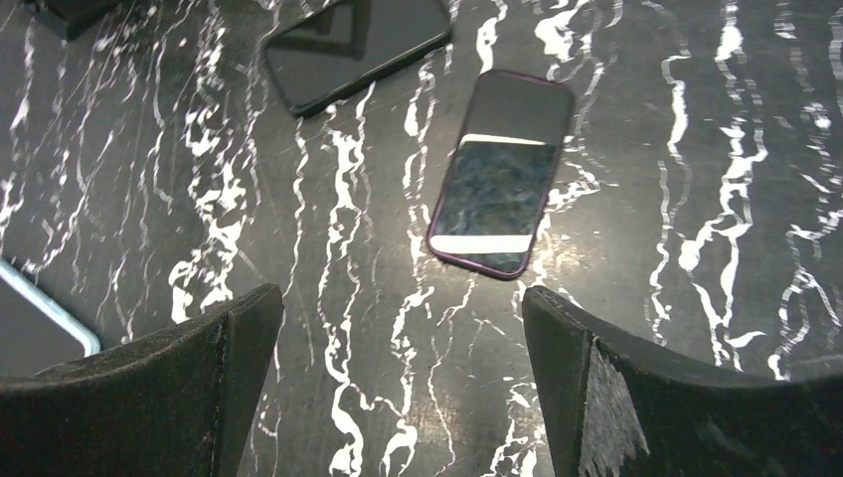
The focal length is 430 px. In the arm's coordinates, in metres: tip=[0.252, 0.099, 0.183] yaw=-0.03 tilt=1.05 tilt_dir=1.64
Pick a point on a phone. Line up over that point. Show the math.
Phone: pixel (501, 169)
Spot straight below the gripper: (450, 305)
Gap right in the image ≈ 0.041 m
Gap up in the image ≈ 0.097 m
Image right, in the arm's axes = (cos(yaw), sin(yaw)) = (cos(-0.03), sin(-0.03)) = (1.000, -0.030)
Image up, in the arm's axes = (-sin(yaw), cos(yaw)) = (0.030, 1.000)
Move = gap right * image right + gap up * image up = 0.041 * (1.000, -0.030) + 0.097 * (0.030, 1.000) = (0.044, 0.096) m
Goal = tip + move = (0.252, 0.099) + (0.044, 0.096) = (0.296, 0.195) m
Length of the move = sqrt(0.044^2 + 0.096^2) = 0.106 m
Already lined up (within 0.02 m)? 0.106 >= 0.02, so no
